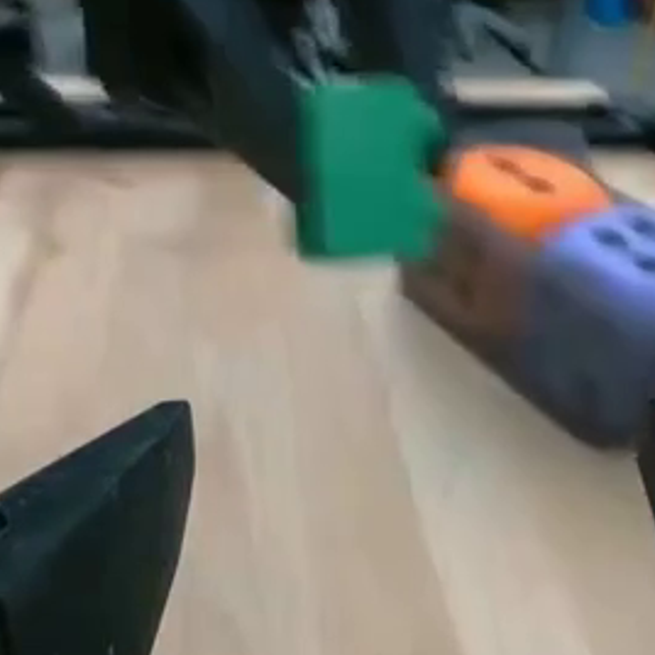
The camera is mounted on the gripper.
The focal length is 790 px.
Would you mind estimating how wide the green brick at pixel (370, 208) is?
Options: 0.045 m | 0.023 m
0.023 m
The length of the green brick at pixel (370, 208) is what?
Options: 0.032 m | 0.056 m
0.032 m
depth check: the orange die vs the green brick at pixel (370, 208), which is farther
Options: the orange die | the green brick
the orange die
